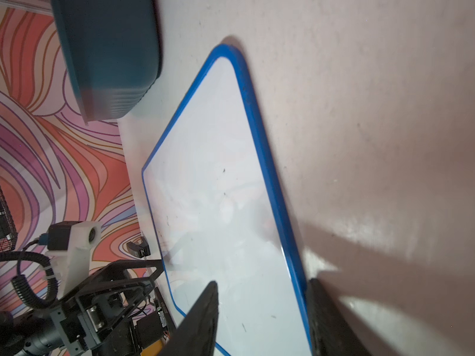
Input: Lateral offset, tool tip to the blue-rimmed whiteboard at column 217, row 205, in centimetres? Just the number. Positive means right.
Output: -3.9
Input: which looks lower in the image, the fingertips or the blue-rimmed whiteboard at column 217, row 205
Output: the fingertips
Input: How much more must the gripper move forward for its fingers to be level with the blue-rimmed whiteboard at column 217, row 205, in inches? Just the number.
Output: 2.8
